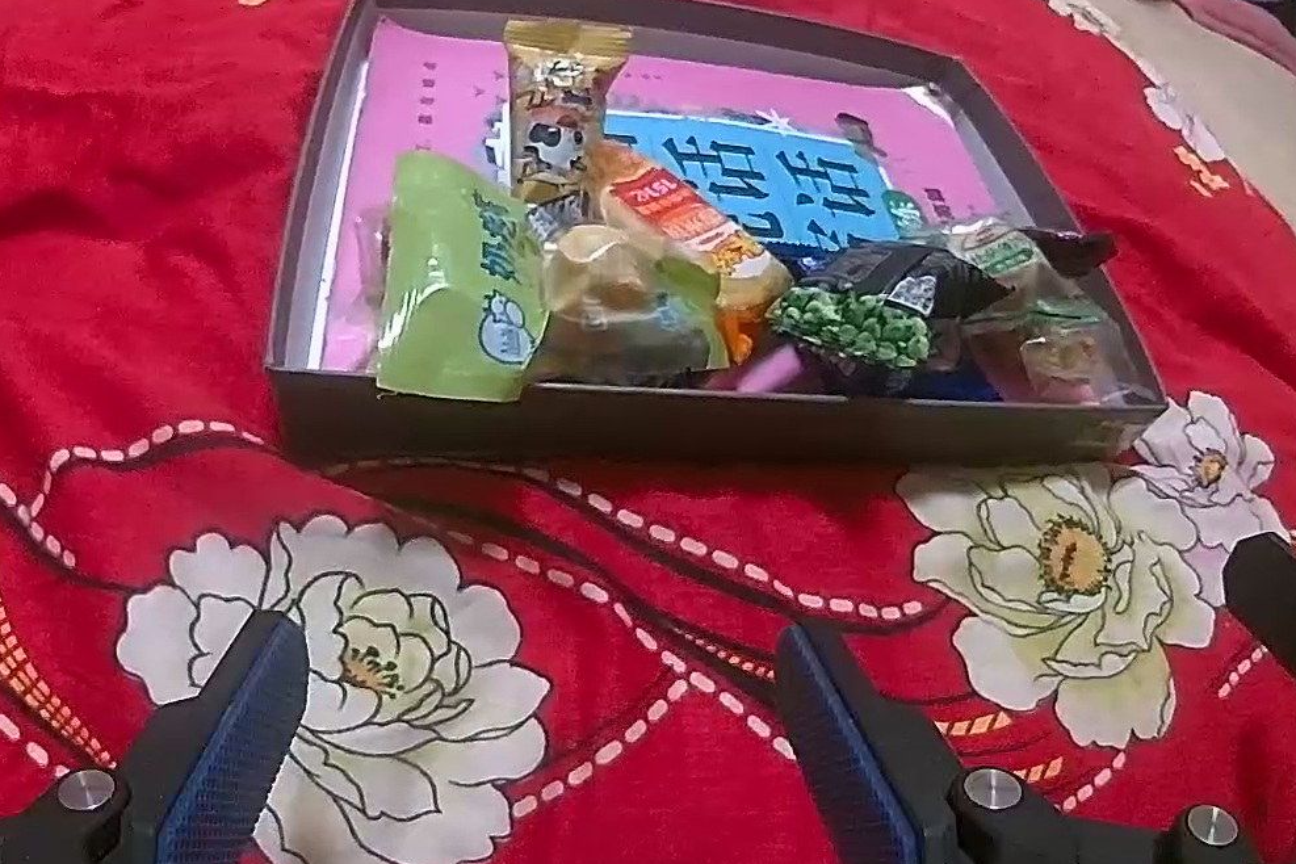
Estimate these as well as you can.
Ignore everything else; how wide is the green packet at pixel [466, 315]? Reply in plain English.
The real width of the green packet at pixel [466, 315] is roughly 3.7 cm.
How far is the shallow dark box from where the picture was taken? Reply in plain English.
Relative to the camera, the shallow dark box sits at a depth of 20.6 cm.
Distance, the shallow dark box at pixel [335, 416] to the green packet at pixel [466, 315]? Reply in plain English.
A straight line from the shallow dark box at pixel [335, 416] to the green packet at pixel [466, 315] would be 5.0 cm long.
